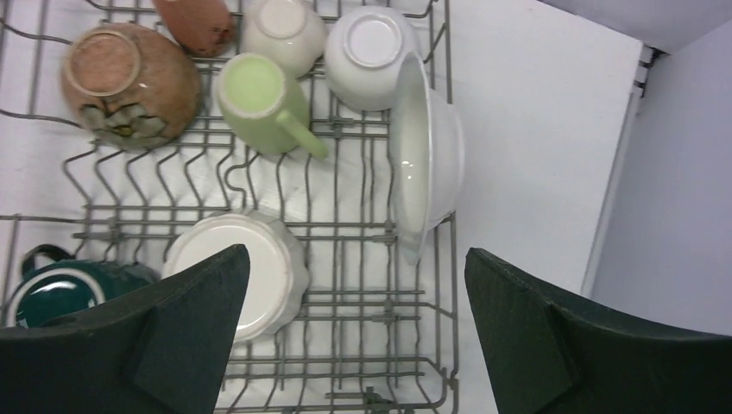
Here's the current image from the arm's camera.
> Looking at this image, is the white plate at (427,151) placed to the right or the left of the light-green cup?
right
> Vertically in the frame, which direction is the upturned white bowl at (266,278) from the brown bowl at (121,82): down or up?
down
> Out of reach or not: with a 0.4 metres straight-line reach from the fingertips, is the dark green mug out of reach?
no
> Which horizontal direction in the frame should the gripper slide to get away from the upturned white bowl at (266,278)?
right
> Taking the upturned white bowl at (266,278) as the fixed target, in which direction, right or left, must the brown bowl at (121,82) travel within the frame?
right
